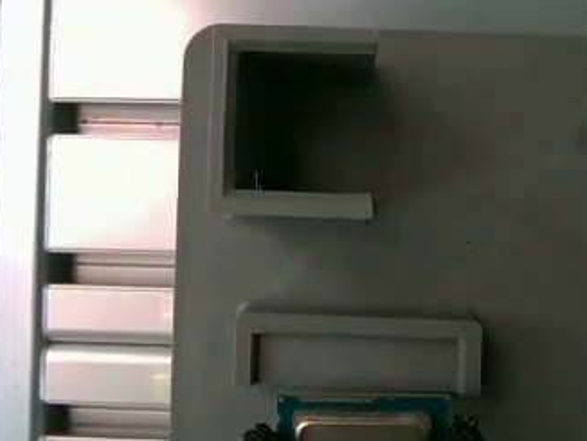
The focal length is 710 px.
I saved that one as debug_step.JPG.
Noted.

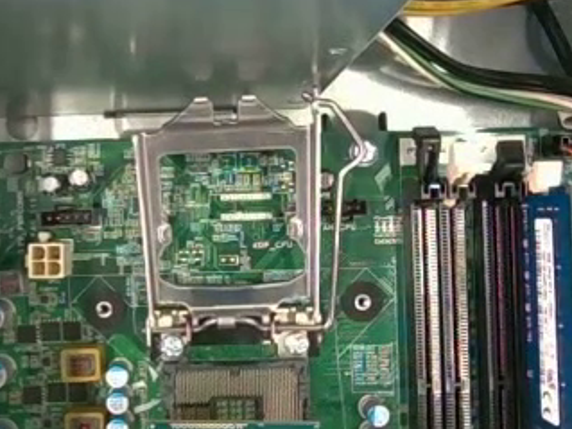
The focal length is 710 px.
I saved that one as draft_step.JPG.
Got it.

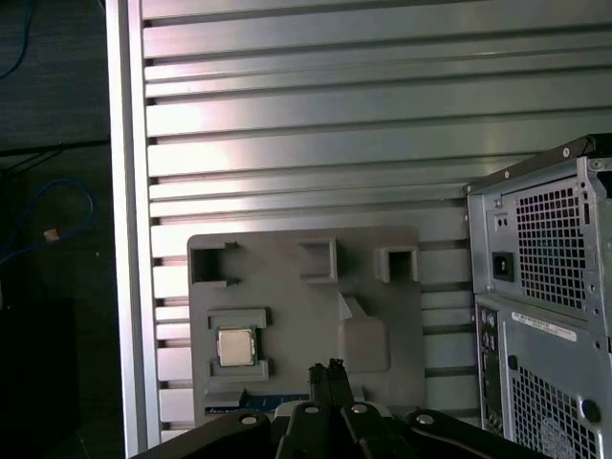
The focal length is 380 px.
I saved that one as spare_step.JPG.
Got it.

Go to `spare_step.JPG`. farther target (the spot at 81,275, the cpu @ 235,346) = spot at 81,275
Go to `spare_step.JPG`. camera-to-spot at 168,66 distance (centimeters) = 37.7
